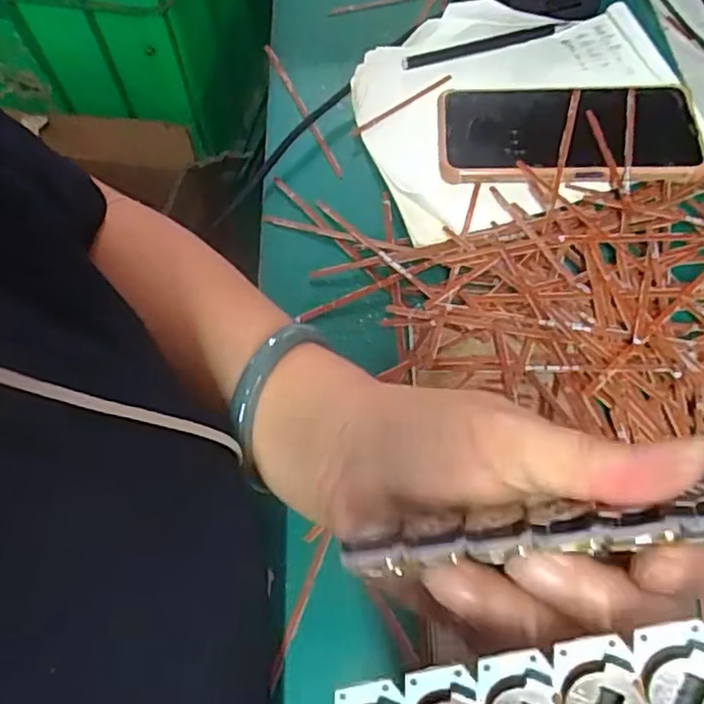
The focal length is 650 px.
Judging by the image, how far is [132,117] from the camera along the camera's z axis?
785 millimetres

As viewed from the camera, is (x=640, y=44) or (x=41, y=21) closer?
(x=640, y=44)

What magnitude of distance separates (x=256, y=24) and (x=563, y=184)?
73.5 centimetres

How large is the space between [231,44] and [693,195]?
0.804 m

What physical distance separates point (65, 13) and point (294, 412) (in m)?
0.642

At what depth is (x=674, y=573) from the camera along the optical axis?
169 mm

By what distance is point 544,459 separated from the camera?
0.188m

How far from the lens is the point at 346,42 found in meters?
0.496

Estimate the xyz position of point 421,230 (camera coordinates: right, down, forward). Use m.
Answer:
(0.042, -0.075, 0.390)

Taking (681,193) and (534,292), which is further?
(681,193)

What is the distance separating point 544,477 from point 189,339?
0.479ft

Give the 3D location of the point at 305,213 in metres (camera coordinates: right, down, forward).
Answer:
(-0.030, -0.091, 0.413)

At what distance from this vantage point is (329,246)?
1.324 feet

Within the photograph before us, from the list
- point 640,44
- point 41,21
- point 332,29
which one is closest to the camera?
point 640,44

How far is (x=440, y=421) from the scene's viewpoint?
0.687ft

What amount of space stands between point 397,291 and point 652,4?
319 mm

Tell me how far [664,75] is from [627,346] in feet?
0.736

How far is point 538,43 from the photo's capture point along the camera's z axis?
0.467 meters

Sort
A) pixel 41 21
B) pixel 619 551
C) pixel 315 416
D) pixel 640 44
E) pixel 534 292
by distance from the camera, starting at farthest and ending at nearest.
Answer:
pixel 41 21, pixel 640 44, pixel 534 292, pixel 315 416, pixel 619 551

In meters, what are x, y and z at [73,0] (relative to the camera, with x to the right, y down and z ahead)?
(-0.294, -0.372, 0.652)

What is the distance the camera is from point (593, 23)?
464 mm

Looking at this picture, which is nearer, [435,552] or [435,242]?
[435,552]

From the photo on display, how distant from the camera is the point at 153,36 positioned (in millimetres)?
674
